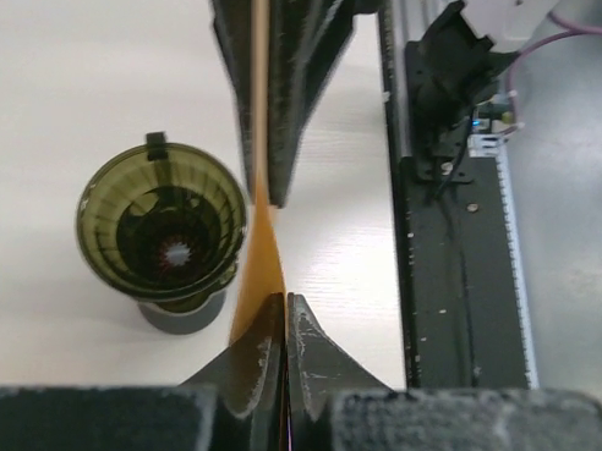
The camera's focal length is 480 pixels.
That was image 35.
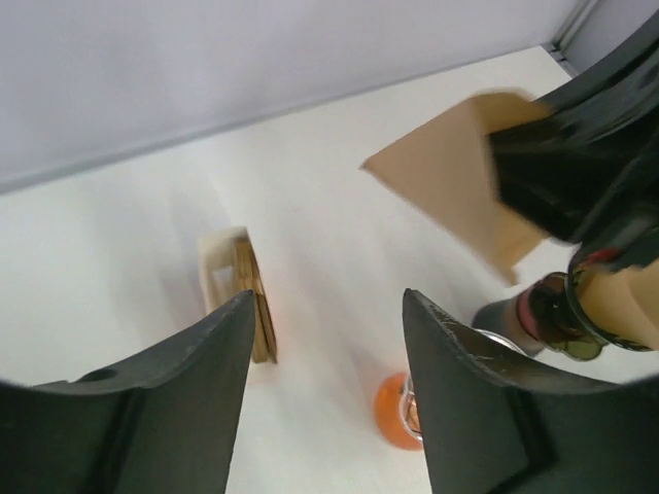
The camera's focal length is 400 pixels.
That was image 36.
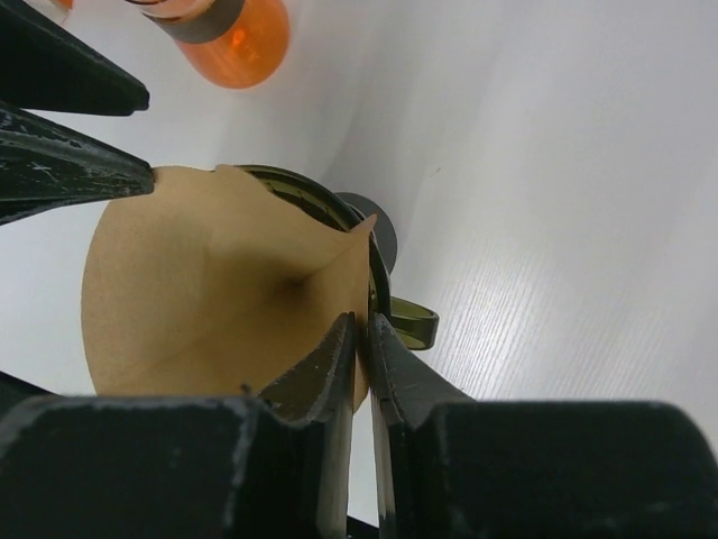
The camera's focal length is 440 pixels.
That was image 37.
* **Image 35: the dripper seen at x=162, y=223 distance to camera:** 14.4 inches
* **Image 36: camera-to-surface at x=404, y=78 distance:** 29.7 inches
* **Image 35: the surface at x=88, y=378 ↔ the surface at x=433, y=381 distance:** 13.6 inches
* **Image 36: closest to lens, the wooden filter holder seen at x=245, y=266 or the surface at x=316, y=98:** the wooden filter holder seen at x=245, y=266
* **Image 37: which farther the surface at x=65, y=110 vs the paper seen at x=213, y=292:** the paper seen at x=213, y=292
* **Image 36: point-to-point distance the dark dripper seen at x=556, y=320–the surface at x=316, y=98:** 20.1 inches
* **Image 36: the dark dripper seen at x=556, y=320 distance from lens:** 16.4 inches
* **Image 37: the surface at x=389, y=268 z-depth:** 14.3 inches
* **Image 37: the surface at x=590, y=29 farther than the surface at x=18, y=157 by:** 8.5 inches
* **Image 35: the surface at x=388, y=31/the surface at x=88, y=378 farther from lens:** the surface at x=388, y=31
